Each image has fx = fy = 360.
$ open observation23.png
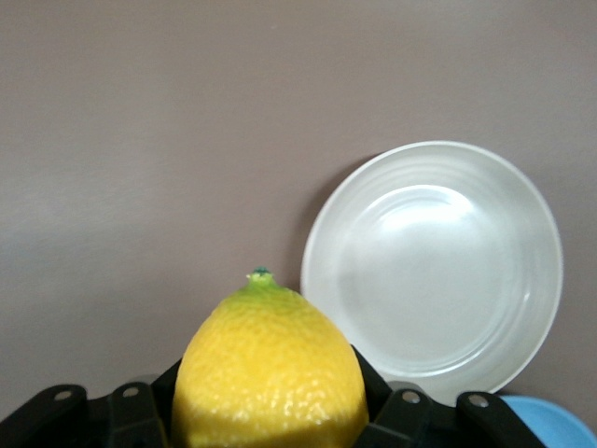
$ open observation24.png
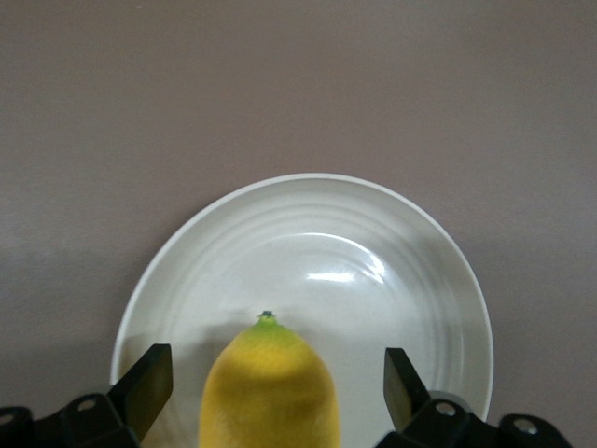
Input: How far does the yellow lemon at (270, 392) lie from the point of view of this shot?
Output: Approx. 14.3 cm.
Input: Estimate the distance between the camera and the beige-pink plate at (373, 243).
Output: Approx. 20.6 cm.
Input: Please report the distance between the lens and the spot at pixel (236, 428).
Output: Approx. 13.6 cm.
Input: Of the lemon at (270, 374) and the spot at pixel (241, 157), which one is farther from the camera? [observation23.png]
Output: The spot at pixel (241, 157).
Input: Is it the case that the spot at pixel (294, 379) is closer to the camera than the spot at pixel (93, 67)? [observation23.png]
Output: Yes.
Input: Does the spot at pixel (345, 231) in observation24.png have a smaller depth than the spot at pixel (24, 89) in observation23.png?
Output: Yes.
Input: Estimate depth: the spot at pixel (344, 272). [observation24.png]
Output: Approx. 20.6 cm.
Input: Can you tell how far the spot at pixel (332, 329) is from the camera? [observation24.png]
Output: Approx. 20.3 cm.
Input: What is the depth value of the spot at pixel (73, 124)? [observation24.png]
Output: Approx. 18.7 cm.
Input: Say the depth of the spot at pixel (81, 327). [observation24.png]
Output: Approx. 18.2 cm.
